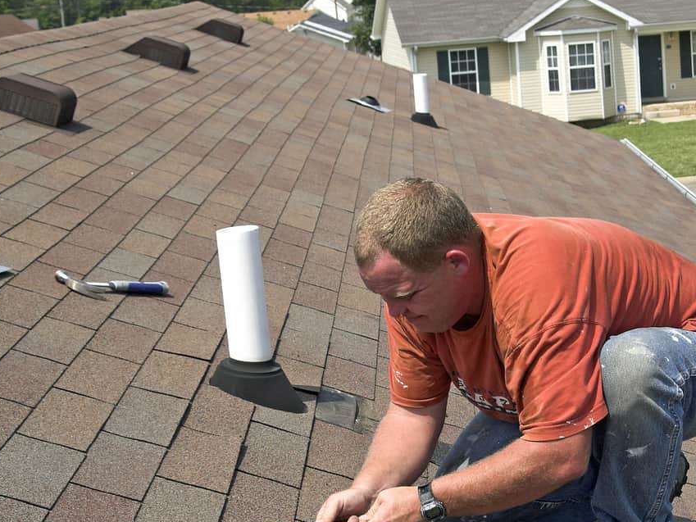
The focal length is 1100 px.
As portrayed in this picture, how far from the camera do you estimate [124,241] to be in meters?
5.18

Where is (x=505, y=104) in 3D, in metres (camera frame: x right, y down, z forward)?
(2.23, -2.22, 15.63)

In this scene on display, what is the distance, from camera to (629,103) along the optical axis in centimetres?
3536

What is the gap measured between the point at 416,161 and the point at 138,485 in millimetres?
6530

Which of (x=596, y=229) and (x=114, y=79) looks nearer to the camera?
(x=596, y=229)

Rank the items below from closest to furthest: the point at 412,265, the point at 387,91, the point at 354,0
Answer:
1. the point at 412,265
2. the point at 387,91
3. the point at 354,0

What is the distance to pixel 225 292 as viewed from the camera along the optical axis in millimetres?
3720

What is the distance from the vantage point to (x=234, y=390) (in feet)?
12.4

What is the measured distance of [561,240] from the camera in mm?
3027

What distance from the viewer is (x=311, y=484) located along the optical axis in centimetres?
338

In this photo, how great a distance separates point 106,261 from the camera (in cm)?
486

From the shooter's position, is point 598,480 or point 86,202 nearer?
point 598,480

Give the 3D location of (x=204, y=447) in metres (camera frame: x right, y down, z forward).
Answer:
(-0.43, 0.57, 3.36)

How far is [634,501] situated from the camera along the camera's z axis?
10.4 ft

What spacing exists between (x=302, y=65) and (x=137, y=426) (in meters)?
9.97

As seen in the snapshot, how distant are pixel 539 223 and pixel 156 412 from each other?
1.35 meters

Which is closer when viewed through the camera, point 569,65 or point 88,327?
point 88,327

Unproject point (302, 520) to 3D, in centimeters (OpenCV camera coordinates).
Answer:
(-13, 74, 314)

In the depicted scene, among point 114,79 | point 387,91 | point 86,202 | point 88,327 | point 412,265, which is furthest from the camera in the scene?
point 387,91

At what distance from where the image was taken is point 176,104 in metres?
8.51

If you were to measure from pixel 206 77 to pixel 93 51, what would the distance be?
100cm

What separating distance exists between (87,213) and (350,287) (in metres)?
1.32

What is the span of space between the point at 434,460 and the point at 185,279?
1.57m
